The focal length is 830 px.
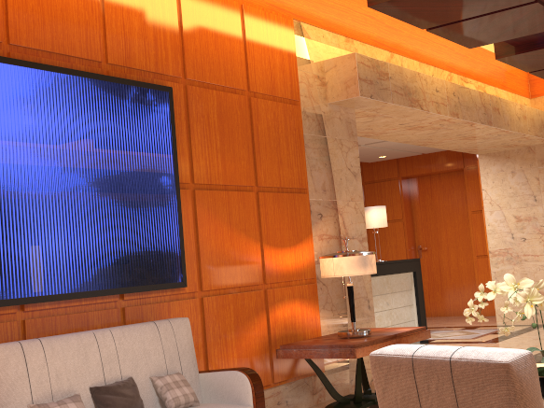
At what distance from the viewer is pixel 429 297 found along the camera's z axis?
15.8 metres

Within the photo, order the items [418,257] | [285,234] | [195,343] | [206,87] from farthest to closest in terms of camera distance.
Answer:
[418,257] → [285,234] → [206,87] → [195,343]

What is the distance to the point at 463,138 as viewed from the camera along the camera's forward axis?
11378 millimetres

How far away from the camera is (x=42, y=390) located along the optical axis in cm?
449

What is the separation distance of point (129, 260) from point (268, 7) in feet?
9.63

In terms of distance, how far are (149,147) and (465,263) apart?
422 inches

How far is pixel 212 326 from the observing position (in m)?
6.16

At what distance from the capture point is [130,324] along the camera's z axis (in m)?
5.48

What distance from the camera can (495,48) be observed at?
9.15 meters

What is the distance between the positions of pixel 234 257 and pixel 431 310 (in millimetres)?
10012

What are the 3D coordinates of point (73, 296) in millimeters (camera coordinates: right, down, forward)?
(-1214, 564, 5044)

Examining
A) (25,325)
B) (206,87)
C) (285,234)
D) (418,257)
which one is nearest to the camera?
(25,325)

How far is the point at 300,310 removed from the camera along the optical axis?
280 inches

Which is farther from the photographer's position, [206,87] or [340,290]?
[340,290]

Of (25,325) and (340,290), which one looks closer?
(25,325)

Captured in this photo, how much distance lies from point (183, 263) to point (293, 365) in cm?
162

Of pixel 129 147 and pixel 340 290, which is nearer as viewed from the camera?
pixel 129 147

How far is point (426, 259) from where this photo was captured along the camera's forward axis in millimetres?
15850

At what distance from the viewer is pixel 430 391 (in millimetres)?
2367

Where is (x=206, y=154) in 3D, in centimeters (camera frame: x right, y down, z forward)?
(-50, -38, 632)

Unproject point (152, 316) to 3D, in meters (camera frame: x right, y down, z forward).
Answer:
(-0.82, 0.77, 5.66)

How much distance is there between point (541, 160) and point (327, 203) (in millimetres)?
6355

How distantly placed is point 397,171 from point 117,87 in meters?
10.8
